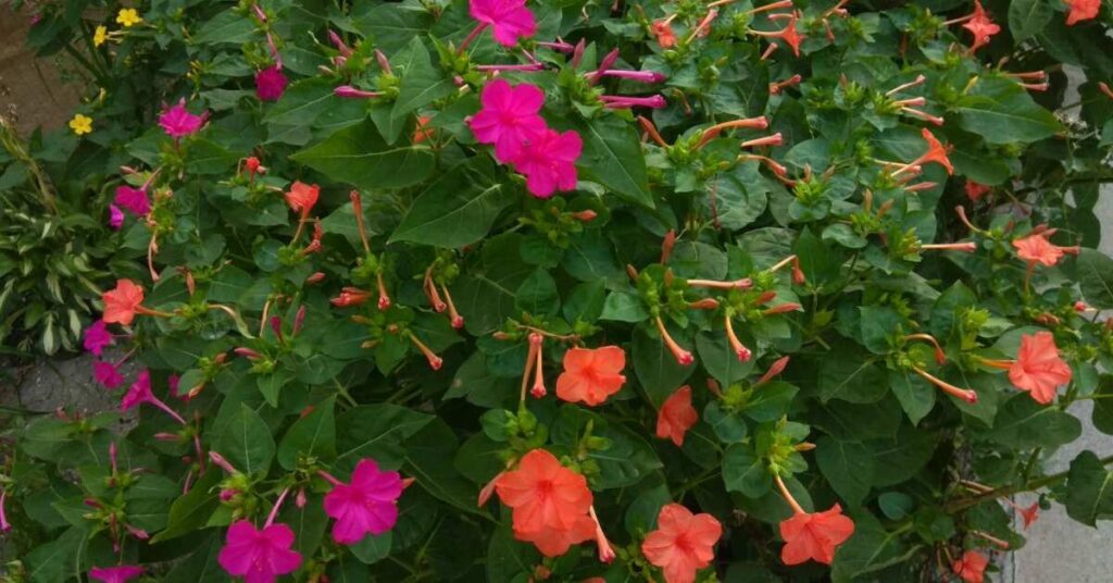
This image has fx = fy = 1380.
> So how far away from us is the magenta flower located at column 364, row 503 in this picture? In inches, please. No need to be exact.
22 in
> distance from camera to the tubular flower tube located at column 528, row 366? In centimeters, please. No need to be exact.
58 cm
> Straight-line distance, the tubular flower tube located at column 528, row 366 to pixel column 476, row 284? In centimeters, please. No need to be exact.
6 cm
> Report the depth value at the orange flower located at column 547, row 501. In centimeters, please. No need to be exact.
54 cm
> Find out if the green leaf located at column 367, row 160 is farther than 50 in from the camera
no
